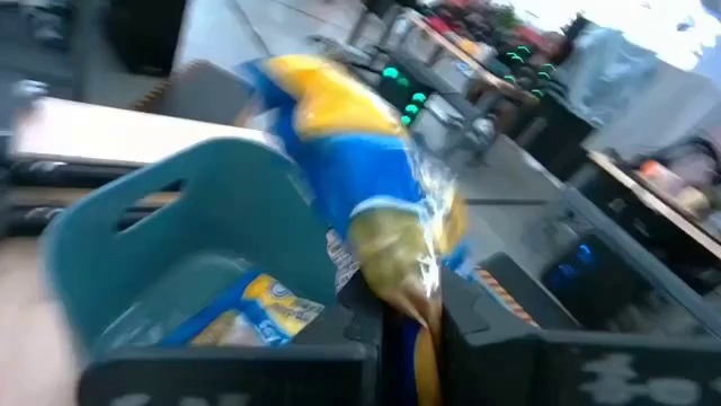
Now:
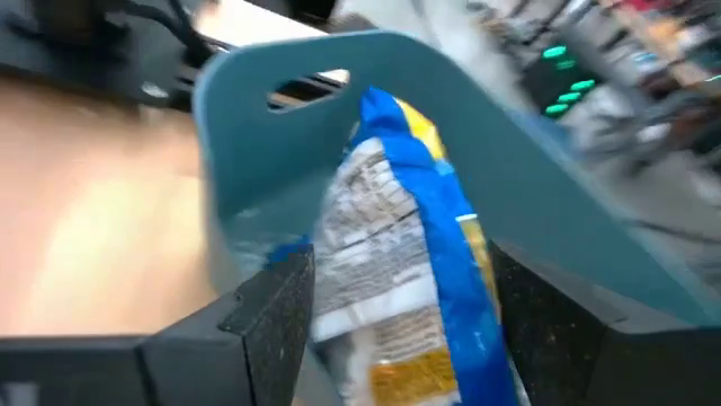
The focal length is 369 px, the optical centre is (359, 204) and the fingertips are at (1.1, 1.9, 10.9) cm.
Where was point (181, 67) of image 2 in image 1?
[9, 191]
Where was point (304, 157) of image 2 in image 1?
[165, 252]
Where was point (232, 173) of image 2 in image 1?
[93, 294]
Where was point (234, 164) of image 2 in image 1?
[94, 285]
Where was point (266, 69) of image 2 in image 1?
[108, 207]
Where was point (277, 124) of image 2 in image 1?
[130, 239]
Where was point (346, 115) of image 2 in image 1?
[196, 208]
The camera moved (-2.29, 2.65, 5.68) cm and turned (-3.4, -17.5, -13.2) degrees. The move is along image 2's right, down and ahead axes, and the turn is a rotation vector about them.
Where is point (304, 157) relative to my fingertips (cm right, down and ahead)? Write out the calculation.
In image 1: (165, 252)
Lens distortion: small
Without the rotation = (165, 252) rotated by (3.4, 17.5, 13.2) degrees = (289, 198)
Shift in y = 198 - 157 = 41 px
Pixels from centre = 198 - 204 = -6 px
Depth = (focal length × move down - pixels from centre × move ahead) / shift = (369 × 2.65 - (-6) × 5.68) / 41 = (977.85 - (-34.08)) / 41 = 1011.93 / 41 = 24.7 cm
Right of the camera = (x - centre x) × depth / focal length = (304 - 359) × 24.7 / 369 = -3.7 cm
Down from the camera = (y - centre y) × depth / focal length = (157 - 204) × 24.7 / 369 = -3.1 cm
Offset = (right, down, depth) - fingertips = (-3.7, -3.1, 24.7) - (1.1, 1.9, 10.9) = (-4.8, -5.0, 13.8) cm
Between the fingers? no
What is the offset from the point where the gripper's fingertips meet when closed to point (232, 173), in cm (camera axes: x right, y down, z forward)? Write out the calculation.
In image 1: (93, 294)
Lens distortion: small
Without the rotation = (93, 294) rotated by (3.4, 17.5, 13.2) degrees = (229, 218)
Shift in y = 218 - 173 = 45 px
Pixels from centre = 218 - 204 = 14 px
Depth = (focal length × move down - pixels from centre × move ahead) / shift = (369 × 2.65 - 14 × 5.68) / 45 = (977.85 - 79.52) / 45 = 898.33 / 45 = 20.0 cm
Right of the camera = (x - centre x) × depth / focal length = (232 - 359) × 20.0 / 369 = -6.9 cm
Down from the camera = (y - centre y) × depth / focal length = (173 - 204) × 20.0 / 369 = -1.7 cm
Offset = (right, down, depth) - fingertips = (-6.9, -1.7, 20.0) - (1.1, 1.9, 10.9) = (-8.0, -3.6, 9.1) cm
Between the fingers? no
